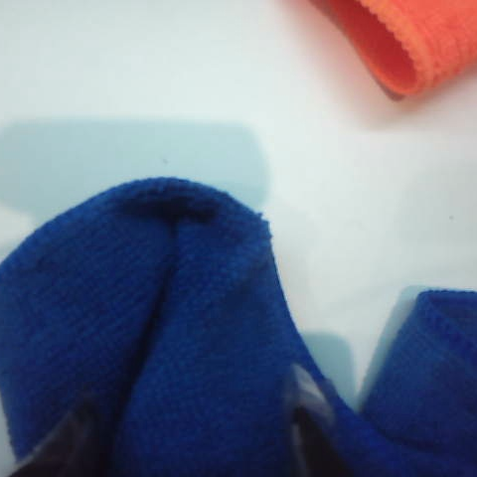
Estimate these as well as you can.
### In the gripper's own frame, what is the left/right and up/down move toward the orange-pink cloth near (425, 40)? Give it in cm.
The alignment correction needed for the orange-pink cloth near (425, 40) in the end effector's frame is 6 centimetres to the right and 7 centimetres up.

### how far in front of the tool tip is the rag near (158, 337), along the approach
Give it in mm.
In the gripper's forward direction, the gap from the tips to the rag near (158, 337) measures 17 millimetres.

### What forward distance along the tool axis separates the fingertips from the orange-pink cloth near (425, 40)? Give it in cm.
The gripper's remaining advance to be level with the orange-pink cloth near (425, 40) is 7 centimetres.

